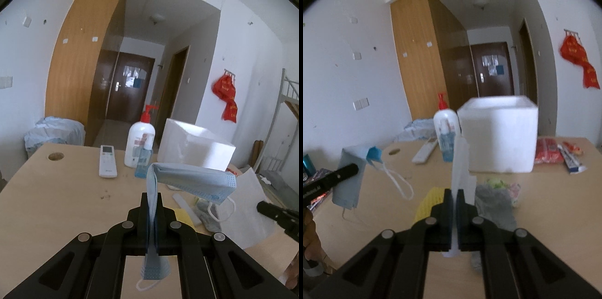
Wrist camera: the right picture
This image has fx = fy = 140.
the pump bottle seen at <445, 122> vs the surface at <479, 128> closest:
surface at <479, 128>
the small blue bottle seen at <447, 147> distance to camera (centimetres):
41.7
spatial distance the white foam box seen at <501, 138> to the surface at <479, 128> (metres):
0.052
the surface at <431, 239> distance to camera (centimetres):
6.4
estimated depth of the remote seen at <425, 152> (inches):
19.1
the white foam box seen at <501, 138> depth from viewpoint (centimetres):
29.1
